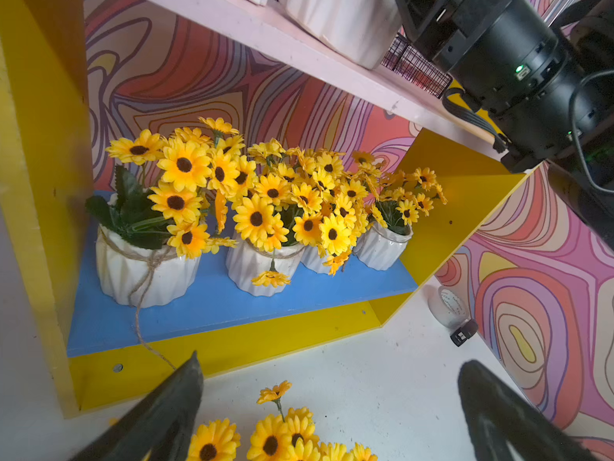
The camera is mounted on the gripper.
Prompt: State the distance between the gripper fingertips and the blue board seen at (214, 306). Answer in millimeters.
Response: ~242 mm

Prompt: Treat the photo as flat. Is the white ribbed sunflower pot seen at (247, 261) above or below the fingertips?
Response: Above

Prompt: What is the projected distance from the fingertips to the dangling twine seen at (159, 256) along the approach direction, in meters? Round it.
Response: ~0.13 m

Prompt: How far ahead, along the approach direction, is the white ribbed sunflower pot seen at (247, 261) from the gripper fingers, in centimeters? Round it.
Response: ~19 cm

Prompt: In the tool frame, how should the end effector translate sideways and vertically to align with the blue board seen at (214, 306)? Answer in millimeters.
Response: Left 130 mm; down 122 mm

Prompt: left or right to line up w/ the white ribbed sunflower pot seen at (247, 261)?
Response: Left

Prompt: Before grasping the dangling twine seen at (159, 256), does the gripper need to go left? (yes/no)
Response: Yes

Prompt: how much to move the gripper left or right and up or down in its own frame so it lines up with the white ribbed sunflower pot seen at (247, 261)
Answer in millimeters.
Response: Left 93 mm; down 81 mm

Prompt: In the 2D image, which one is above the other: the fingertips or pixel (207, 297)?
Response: Pixel (207, 297)

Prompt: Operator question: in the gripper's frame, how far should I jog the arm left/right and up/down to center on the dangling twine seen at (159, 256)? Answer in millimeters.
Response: Left 149 mm; down 38 mm

